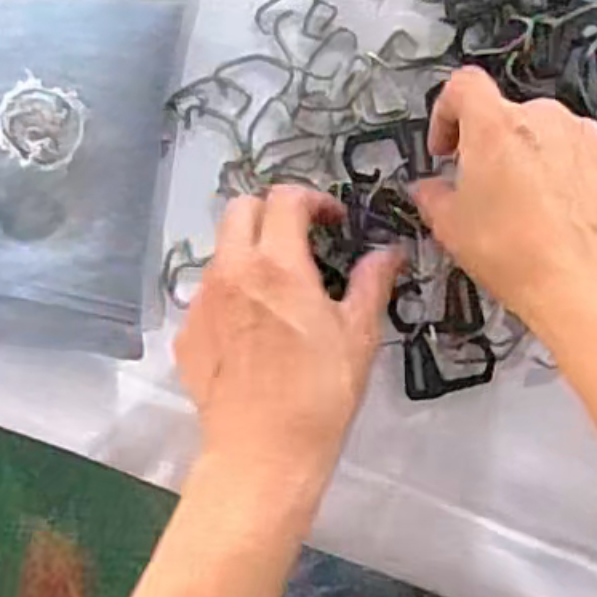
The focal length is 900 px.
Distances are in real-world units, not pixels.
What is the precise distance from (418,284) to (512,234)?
0.102 m

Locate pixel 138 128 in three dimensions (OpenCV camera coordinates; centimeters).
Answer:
(-7.2, -7.7, 41.2)

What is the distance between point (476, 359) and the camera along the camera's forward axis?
41.7 cm

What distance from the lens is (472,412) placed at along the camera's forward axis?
0.421 meters

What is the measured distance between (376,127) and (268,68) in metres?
0.059

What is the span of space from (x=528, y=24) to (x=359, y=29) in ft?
0.258

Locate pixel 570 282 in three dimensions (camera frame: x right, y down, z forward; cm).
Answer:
(9.3, -0.5, 30.2)

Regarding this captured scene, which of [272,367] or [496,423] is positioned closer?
[272,367]

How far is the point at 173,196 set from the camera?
433 mm

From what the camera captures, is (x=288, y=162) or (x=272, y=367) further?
(x=288, y=162)

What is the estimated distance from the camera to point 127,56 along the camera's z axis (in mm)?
403

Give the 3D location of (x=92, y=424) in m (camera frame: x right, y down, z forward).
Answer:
(-0.098, 0.060, 0.442)

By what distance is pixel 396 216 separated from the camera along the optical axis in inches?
16.40

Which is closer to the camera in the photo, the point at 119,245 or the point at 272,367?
the point at 272,367

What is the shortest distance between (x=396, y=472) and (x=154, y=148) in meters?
0.188

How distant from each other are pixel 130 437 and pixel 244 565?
0.487 feet

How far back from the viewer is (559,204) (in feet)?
1.032

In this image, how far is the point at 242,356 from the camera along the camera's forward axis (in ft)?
1.094

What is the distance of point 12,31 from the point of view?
15.98 inches

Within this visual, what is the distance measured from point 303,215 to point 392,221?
6.5 cm

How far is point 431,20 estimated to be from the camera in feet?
1.356
